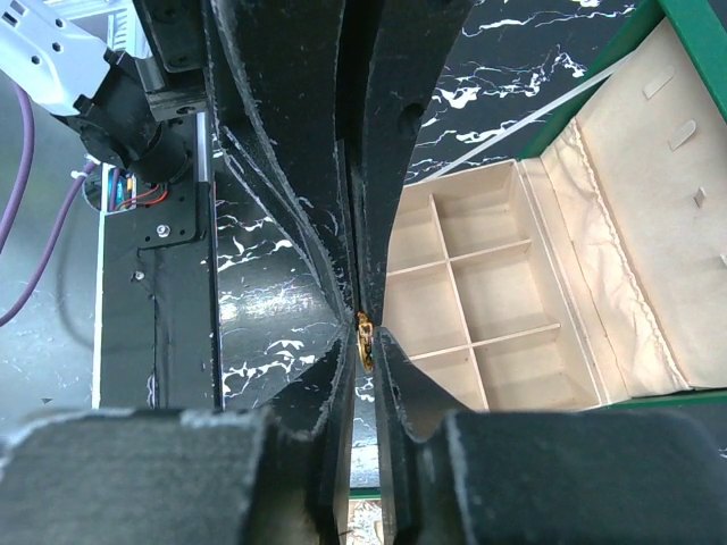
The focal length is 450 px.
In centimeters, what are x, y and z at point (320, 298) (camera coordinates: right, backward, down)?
(-4.8, -45.3, 2.1)

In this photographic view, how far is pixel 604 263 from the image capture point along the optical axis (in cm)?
34.1

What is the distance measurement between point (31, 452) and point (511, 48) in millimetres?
583

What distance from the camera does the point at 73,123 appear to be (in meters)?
0.37

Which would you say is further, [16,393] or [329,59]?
[16,393]

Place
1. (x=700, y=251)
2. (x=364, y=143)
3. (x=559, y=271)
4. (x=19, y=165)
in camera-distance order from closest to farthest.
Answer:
(x=364, y=143)
(x=700, y=251)
(x=559, y=271)
(x=19, y=165)

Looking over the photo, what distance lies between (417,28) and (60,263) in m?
0.54

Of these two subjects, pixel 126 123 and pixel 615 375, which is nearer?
pixel 615 375

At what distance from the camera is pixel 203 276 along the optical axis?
0.47 metres

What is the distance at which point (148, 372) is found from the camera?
1.462 ft

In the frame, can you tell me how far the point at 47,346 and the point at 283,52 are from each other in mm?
520

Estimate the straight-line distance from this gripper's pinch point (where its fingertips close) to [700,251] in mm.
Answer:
240

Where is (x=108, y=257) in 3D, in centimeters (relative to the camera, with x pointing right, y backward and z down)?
(-28.6, -48.6, -2.2)

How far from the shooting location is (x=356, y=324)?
0.15 meters

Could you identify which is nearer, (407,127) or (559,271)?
(407,127)

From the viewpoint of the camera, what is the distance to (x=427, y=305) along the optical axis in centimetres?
43.2

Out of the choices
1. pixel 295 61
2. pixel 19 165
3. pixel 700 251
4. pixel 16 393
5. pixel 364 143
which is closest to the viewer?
pixel 295 61

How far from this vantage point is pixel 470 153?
477 millimetres

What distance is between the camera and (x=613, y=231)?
0.33 meters

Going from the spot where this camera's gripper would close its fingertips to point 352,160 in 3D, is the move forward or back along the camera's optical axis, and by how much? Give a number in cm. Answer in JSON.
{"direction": "back", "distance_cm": 3.6}

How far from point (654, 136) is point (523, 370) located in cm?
21.9

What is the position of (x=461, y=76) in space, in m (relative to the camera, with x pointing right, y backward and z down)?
(0.107, -0.505, -0.229)

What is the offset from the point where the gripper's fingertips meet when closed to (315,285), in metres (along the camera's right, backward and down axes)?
(-0.052, -0.308, -0.011)

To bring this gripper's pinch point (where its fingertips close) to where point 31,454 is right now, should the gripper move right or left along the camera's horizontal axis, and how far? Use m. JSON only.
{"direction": "left", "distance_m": 0.023}

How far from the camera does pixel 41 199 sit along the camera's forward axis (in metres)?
0.52

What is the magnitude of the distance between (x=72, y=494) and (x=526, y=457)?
32 millimetres

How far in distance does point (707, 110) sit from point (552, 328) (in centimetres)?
19.7
